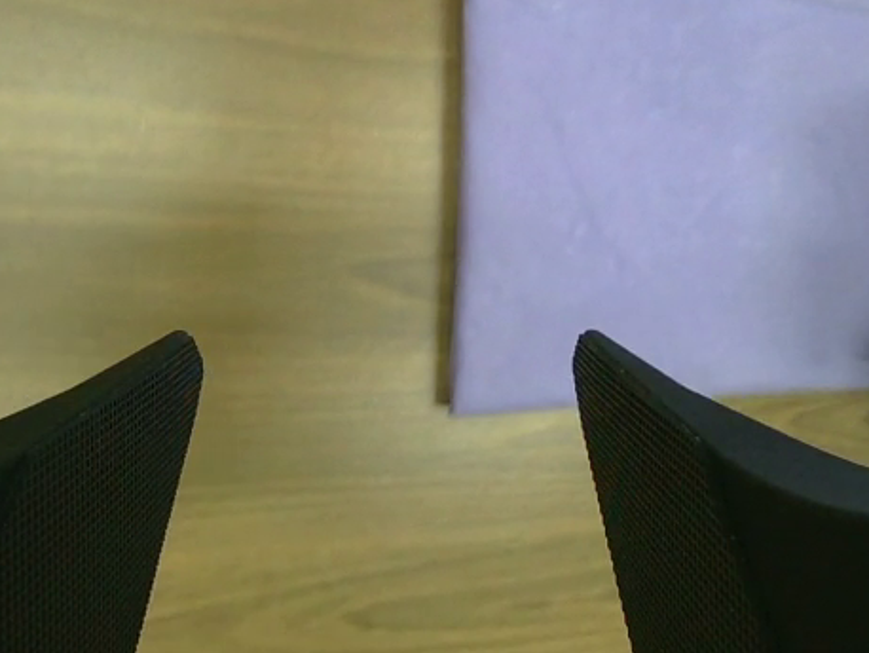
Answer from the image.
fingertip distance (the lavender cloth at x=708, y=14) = 23.3 centimetres
